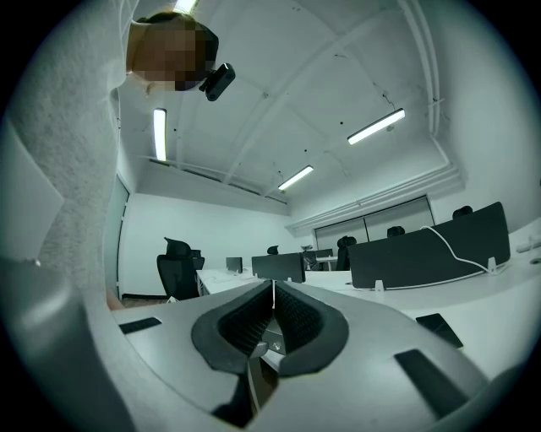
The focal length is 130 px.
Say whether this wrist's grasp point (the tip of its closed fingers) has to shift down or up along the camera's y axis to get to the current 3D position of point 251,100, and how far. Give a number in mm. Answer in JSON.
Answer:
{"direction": "up", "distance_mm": 2109}

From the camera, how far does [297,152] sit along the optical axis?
9.851 ft

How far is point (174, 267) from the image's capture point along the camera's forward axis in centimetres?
80.0

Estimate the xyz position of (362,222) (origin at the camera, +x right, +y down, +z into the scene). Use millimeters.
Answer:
(2555, 191, 3191)

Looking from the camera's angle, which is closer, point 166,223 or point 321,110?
point 321,110

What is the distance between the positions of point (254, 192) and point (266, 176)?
0.744 m

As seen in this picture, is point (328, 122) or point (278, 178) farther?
point (278, 178)

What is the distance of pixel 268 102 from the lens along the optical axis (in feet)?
5.900

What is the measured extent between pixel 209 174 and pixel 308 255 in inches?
146.11

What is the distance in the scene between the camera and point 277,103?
5.627 ft

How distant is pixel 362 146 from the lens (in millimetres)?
2608

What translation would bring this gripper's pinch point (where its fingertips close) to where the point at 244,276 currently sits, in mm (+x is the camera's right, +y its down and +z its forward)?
(-322, 680, 1329)

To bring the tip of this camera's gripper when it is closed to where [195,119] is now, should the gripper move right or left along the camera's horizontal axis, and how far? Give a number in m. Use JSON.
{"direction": "left", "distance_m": 1.536}

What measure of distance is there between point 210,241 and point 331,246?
3611mm

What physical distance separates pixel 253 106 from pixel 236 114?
1.196 feet

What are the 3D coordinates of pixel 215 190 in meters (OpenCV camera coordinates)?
(-1.649, -0.736, 3.484)

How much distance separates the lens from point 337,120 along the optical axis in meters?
2.112

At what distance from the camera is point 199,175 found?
3344 millimetres

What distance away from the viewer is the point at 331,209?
325.6cm

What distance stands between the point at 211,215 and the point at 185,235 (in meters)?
0.847

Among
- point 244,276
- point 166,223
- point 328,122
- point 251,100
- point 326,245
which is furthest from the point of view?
point 326,245

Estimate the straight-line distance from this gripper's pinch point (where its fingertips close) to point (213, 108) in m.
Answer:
2.925

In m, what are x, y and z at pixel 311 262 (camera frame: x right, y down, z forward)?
(1.046, 1.258, 3.203)

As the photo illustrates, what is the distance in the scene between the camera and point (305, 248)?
355.1 centimetres

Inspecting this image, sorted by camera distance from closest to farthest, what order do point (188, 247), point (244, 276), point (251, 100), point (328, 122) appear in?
point (188, 247) → point (244, 276) → point (251, 100) → point (328, 122)

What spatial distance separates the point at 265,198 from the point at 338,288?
4.005 meters
